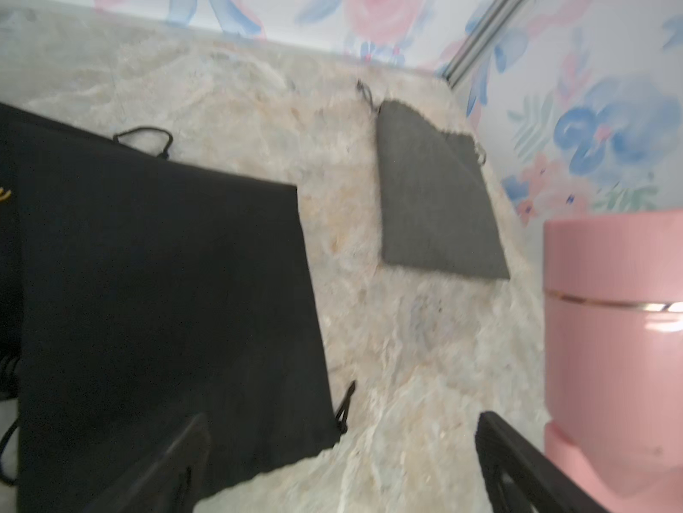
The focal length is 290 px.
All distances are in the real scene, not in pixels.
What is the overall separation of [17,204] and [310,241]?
0.23 meters

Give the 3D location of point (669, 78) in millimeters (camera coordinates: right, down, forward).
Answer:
(433, -219, 379)

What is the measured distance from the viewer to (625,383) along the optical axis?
0.12 meters

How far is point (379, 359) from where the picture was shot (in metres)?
0.30

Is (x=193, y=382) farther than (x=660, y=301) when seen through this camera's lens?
Yes

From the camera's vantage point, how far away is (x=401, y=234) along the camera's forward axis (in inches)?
13.84

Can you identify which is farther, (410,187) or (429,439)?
(410,187)

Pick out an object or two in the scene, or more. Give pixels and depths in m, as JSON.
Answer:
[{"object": "flat black cloth pouch", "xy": [162, 289], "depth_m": 0.222}]

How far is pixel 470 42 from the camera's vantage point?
564mm

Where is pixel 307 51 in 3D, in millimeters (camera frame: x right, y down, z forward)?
(-51, -290, 440)

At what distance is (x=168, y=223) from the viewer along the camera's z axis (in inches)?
9.49

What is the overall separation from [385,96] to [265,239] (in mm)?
339

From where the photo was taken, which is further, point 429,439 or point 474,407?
point 474,407

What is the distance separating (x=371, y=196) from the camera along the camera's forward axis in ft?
1.24

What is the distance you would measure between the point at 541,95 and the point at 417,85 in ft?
0.70

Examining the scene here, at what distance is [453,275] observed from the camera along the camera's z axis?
1.269 feet

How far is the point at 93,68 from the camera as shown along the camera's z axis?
0.946 ft

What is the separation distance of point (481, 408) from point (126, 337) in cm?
35.5
